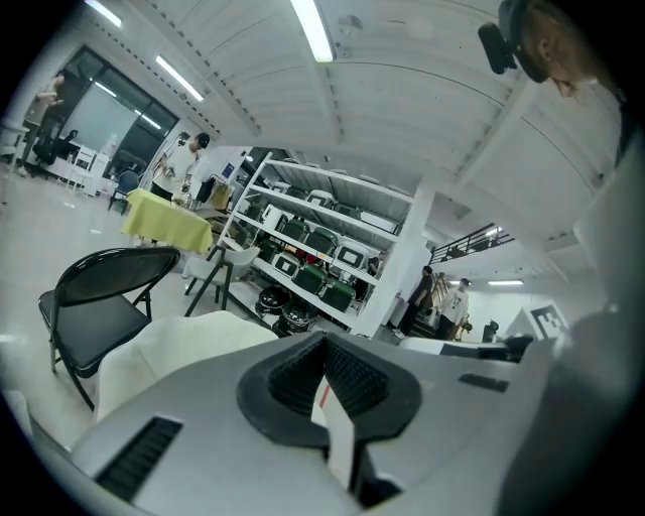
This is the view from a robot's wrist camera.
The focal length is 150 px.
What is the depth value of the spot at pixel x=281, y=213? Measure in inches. Around 68.5 inches.
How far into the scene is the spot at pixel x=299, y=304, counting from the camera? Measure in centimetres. I'd say 165.9 centimetres.
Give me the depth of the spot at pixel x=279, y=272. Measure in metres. 1.672 metres from the camera.
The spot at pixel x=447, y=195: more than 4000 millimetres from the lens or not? nope
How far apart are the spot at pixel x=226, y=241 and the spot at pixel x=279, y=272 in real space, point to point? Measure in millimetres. It comes to 884 millimetres.
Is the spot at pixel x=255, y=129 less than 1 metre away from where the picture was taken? nope
